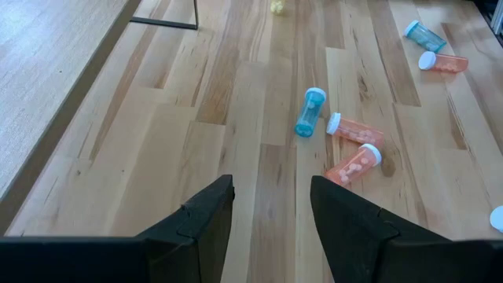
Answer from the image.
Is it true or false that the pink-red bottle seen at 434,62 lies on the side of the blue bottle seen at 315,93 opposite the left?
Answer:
True
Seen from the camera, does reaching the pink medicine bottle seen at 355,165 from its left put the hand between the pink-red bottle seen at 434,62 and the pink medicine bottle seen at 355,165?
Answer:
No
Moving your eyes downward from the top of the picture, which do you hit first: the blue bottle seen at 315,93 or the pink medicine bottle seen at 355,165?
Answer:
The blue bottle
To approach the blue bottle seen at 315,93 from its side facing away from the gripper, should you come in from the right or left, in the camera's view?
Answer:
Right
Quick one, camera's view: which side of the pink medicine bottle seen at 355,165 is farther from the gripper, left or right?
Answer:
Right
